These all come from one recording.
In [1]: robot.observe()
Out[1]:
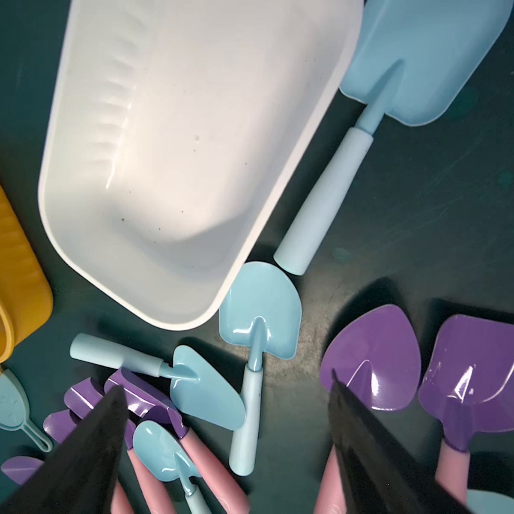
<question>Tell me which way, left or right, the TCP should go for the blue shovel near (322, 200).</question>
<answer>That's right.</answer>
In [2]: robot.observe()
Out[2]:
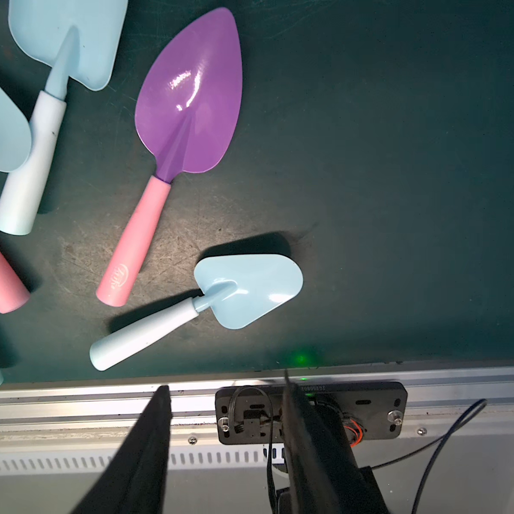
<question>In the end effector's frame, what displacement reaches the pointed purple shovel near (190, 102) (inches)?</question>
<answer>The pointed purple shovel near (190, 102) is 1.0 inches to the left, 3.1 inches up and 6.6 inches forward.</answer>
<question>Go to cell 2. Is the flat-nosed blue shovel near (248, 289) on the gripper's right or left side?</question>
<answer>Going by the photo, right.</answer>
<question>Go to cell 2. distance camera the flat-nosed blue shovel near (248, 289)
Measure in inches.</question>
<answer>9.9 inches.</answer>
